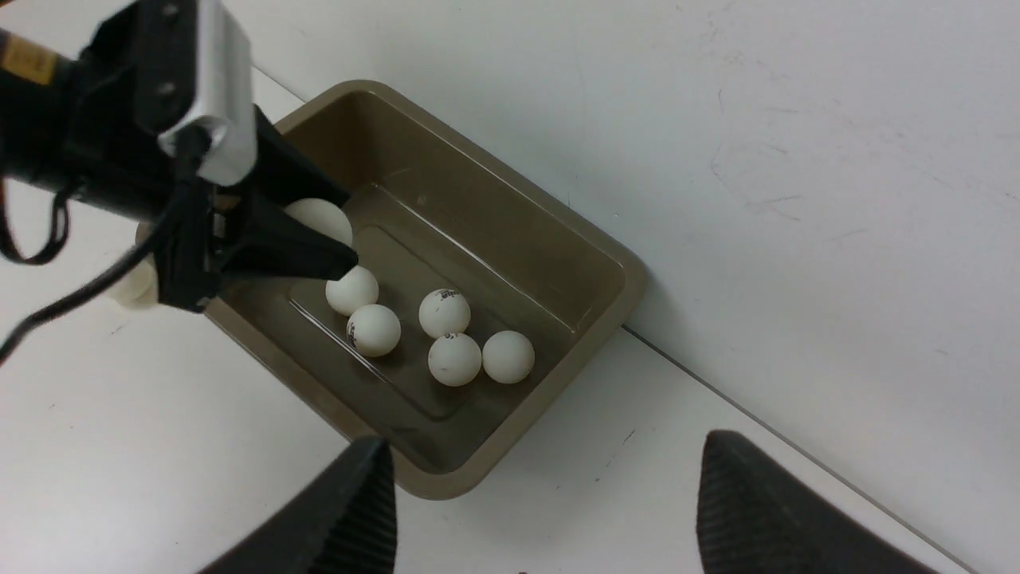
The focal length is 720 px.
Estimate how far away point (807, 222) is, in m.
0.414
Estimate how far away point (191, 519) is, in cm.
49.2
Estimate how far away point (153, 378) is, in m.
0.543
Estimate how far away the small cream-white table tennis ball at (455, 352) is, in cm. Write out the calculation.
Actual size: about 3.8 cm
Opposite edges: (455, 333), (455, 386)
Size in the image = 386 - 333 = 53 px
Distance from the camera = focal length * actual size / size in the image = 720 * 3.8 / 53 = 51.6 cm
